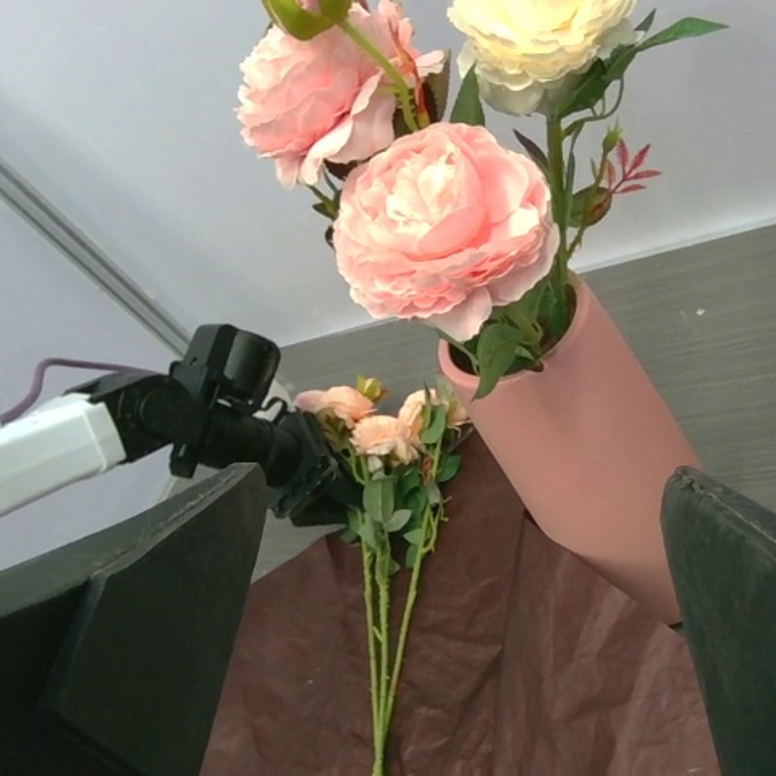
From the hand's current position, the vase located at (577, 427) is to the right.
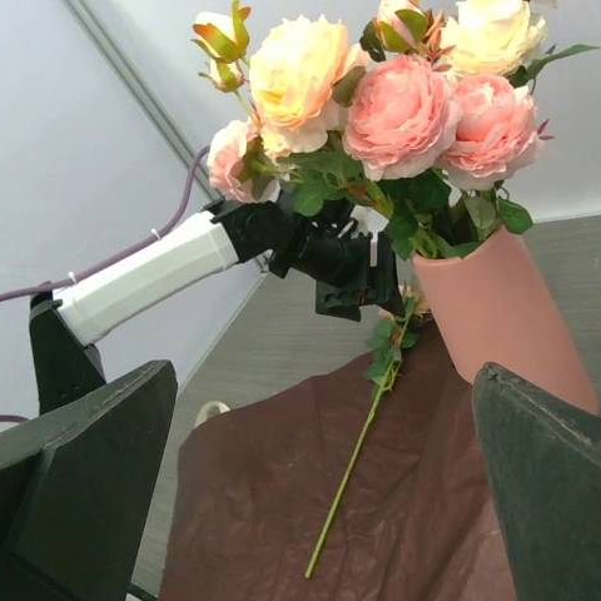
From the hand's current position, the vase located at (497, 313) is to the right.
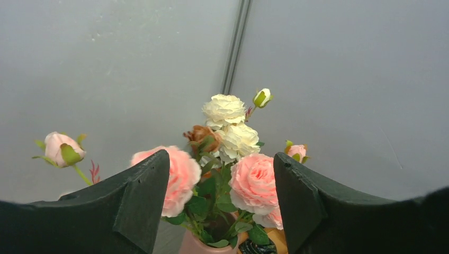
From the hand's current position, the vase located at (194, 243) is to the left.
